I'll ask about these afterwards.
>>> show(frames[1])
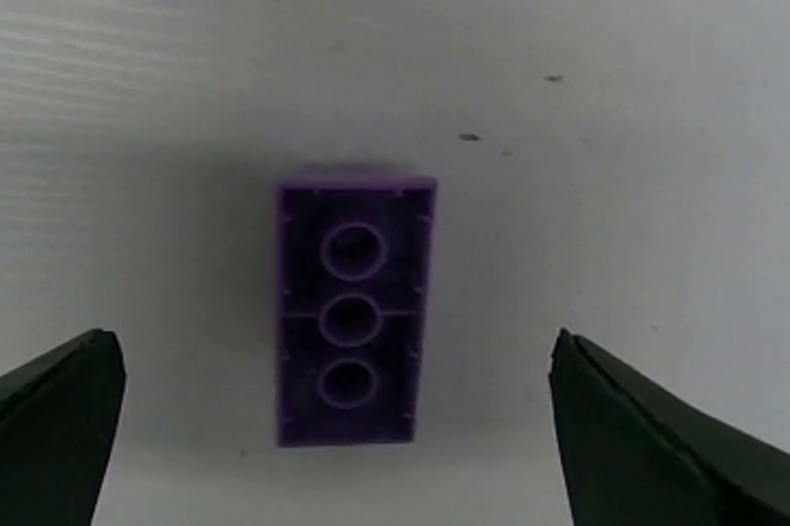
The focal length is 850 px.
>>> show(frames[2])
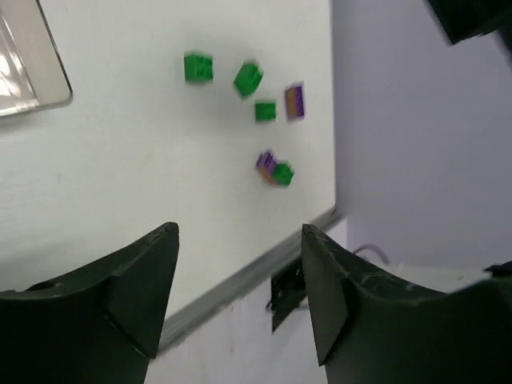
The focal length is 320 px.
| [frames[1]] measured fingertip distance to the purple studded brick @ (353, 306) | 1.2 in |
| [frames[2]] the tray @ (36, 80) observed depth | 10.5 in |
